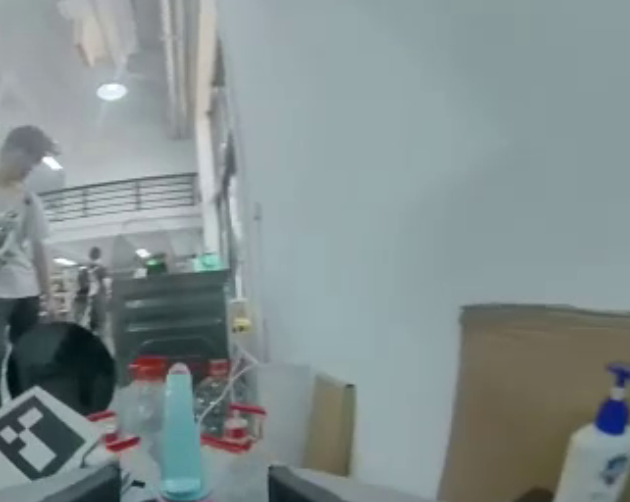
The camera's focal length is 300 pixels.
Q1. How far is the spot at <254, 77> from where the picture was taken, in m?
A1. approximately 1.323 metres

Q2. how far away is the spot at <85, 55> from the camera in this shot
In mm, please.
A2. approximately 3168 millimetres

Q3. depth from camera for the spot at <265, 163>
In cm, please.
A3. approximately 130.5 centimetres

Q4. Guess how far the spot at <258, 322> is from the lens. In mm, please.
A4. approximately 1565 millimetres

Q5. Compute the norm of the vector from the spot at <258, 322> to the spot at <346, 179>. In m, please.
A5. approximately 1.030 metres

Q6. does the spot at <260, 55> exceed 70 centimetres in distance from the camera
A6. yes

